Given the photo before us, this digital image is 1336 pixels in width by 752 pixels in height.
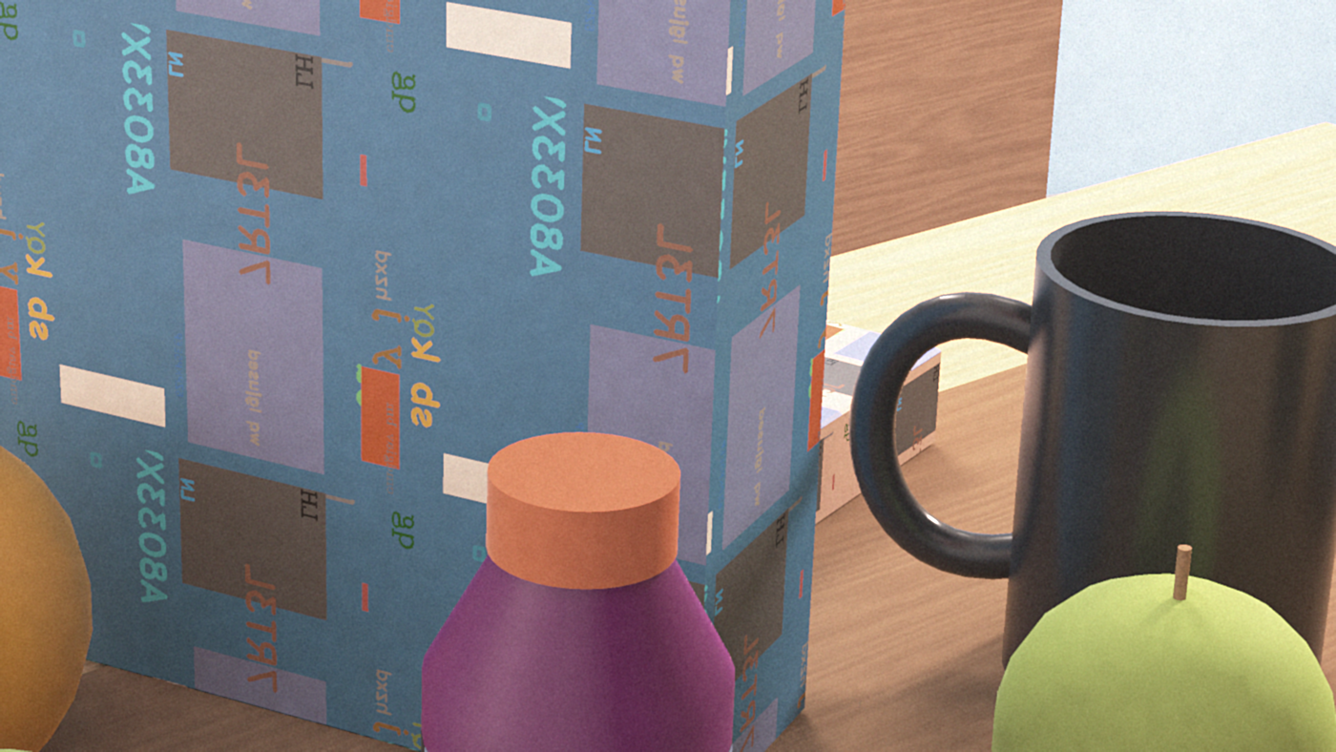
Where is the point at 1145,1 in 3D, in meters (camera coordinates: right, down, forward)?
(0.587, -0.460, 3.773)

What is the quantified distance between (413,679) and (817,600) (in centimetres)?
11.4

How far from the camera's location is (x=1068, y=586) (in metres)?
0.632

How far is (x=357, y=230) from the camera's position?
22.99 inches

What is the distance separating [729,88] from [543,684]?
125mm

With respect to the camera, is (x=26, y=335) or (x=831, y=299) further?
(x=831, y=299)

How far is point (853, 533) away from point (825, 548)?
0.011 m

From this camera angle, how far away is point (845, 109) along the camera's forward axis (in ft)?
11.052

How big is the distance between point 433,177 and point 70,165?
0.274ft

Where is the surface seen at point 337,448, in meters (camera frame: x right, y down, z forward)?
(-0.065, 0.014, 0.603)

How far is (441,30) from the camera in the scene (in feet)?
1.840

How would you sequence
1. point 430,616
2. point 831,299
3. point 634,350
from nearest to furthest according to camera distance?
point 634,350 → point 430,616 → point 831,299

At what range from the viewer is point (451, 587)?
60.3cm

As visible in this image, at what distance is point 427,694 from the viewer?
0.483 meters

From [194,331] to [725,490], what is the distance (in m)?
0.114

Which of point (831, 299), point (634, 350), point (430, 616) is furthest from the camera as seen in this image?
point (831, 299)

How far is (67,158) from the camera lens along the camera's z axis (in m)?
0.609

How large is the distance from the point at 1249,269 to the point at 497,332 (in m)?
0.177

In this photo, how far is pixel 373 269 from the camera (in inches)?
23.04

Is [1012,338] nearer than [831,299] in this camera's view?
Yes

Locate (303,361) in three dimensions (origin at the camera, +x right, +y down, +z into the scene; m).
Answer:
(-0.071, -0.003, 0.600)

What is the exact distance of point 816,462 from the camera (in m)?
0.619
